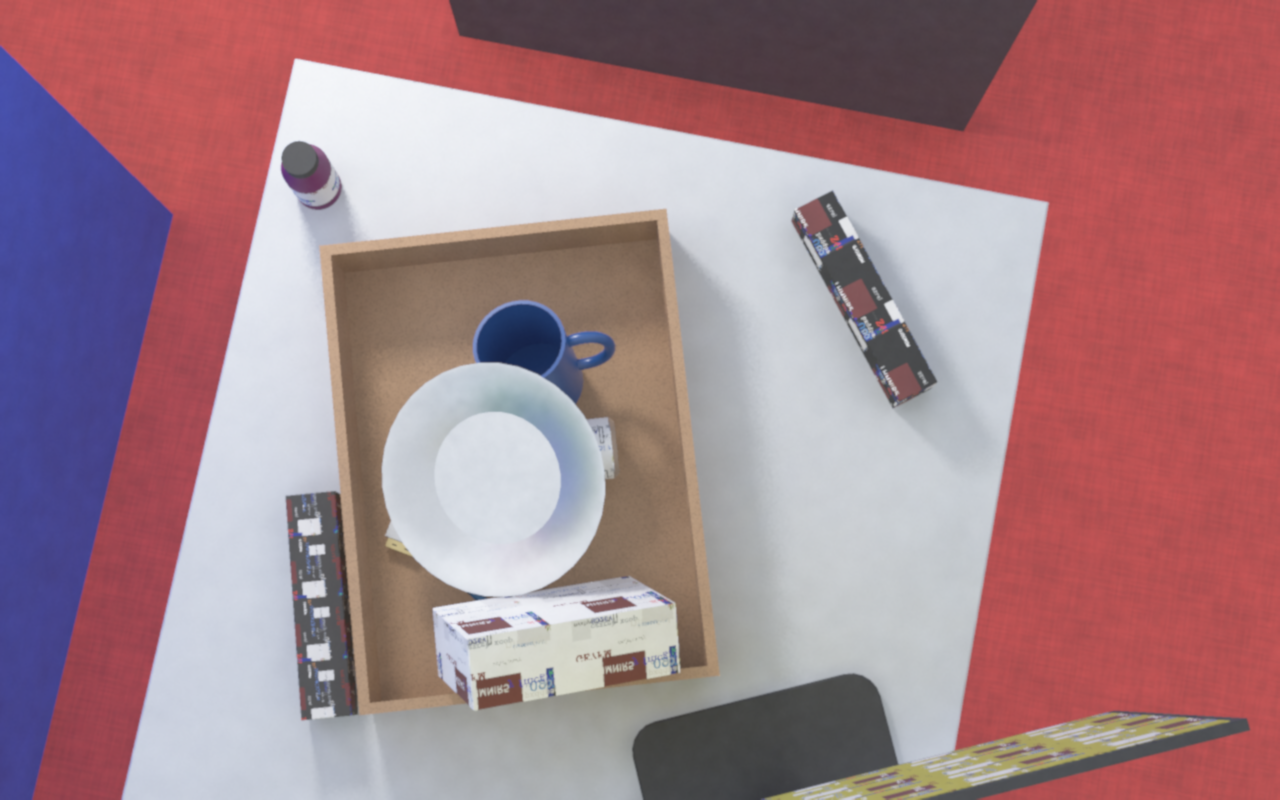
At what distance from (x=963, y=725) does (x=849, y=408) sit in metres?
0.969

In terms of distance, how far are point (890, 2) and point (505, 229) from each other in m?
0.787

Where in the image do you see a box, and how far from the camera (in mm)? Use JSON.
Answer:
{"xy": [555, 641], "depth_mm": 1511}

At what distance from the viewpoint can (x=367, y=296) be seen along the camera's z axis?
169.8 cm

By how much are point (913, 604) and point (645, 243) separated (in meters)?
0.398

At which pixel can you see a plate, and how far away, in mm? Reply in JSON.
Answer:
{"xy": [493, 479], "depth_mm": 1601}

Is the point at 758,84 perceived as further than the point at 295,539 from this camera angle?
Yes

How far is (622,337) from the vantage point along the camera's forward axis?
1.691 m

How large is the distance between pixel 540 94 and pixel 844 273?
1.091 metres

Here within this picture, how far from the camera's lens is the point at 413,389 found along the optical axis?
66.34 inches

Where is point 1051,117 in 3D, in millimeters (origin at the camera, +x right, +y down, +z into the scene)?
(572, -393, 2642)

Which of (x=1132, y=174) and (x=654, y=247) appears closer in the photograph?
(x=654, y=247)

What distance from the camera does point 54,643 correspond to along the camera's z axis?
2.478 metres

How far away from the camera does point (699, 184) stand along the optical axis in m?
1.714

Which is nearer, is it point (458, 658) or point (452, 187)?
point (458, 658)

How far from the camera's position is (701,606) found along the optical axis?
1.584 meters

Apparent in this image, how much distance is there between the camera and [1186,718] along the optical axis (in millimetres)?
1323

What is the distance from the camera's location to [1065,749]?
1.317 m

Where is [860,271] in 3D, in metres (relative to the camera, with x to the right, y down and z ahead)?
(0.192, -0.112, 1.656)
